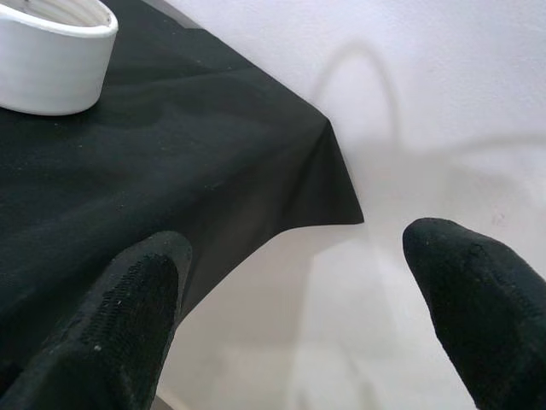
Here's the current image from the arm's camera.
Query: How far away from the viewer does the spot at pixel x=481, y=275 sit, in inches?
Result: Approx. 2.8 inches.
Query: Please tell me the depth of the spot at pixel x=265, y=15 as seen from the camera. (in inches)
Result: Approx. 12.8 inches.
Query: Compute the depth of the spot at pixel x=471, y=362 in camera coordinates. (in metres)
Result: Approx. 0.073 metres.
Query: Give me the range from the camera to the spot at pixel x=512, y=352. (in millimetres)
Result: Approx. 61 millimetres.
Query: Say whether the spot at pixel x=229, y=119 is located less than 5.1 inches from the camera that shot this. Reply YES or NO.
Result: NO.
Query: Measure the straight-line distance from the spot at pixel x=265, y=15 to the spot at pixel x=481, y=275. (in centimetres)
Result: Approx. 32.2 centimetres.
